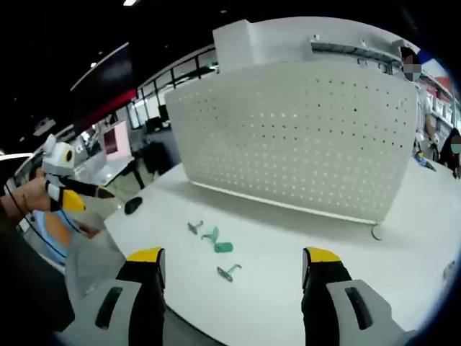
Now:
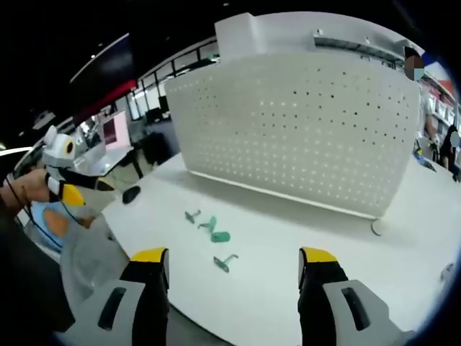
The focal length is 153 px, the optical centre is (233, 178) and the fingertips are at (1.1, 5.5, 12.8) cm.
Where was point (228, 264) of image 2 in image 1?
[231, 274]
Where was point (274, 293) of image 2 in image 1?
[276, 300]
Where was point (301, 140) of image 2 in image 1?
[301, 150]
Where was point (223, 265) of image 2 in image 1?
[227, 275]
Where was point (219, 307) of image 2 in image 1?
[223, 315]
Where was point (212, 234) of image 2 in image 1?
[215, 245]
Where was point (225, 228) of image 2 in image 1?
[228, 239]
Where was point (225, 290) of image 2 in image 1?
[228, 298]
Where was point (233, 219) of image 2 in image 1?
[235, 230]
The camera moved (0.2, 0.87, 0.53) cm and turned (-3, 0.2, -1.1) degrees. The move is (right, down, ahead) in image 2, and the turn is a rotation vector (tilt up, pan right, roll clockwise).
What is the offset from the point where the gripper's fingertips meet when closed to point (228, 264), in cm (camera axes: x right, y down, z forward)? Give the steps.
Match in image 1: (231, 274)
Lens distortion: too large to triangulate
Estimated depth ≈ 28.0 cm
Right of the camera ≈ -1.1 cm
Down from the camera ≈ 17.7 cm
Offset = (right, down, depth) - fingertips = (-1.1, 17.7, 28.0) - (1.1, 5.5, 12.8) = (-2.2, 12.2, 15.2) cm
Between the fingers? no
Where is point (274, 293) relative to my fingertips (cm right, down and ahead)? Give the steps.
Match in image 1: (276, 300)
Lens distortion: too large to triangulate
Estimated depth ≈ 21.3 cm
Right of the camera ≈ 7.4 cm
Down from the camera ≈ 20.7 cm
Offset = (right, down, depth) - fingertips = (7.4, 20.7, 21.3) - (1.1, 5.5, 12.8) = (6.3, 15.2, 8.5) cm
Between the fingers? no
